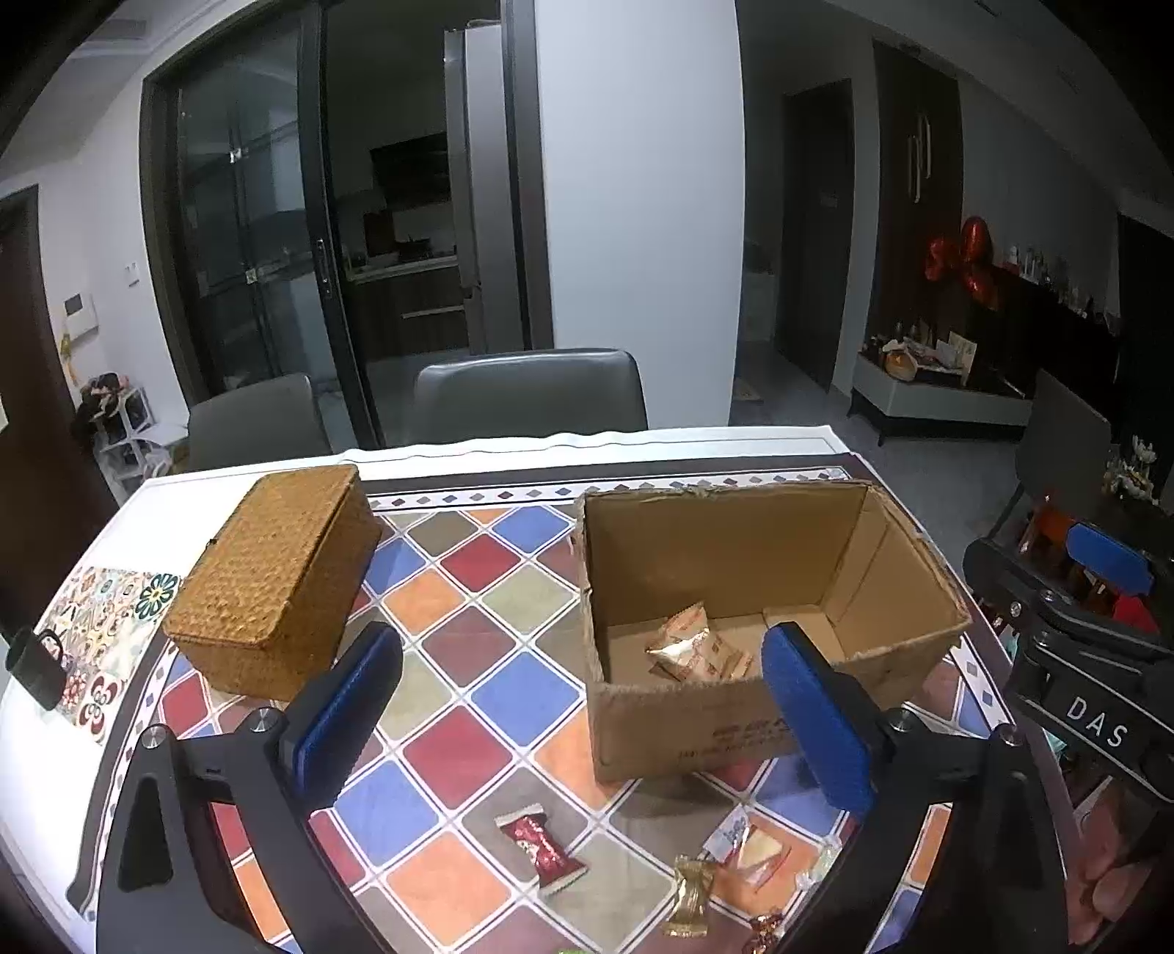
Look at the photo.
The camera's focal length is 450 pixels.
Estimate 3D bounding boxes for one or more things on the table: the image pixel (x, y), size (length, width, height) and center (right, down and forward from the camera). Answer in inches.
1. red wrapped candy: [555, 869], [2.5, 1.3, 0.8], [-1.2, 9.4, 8.6] in

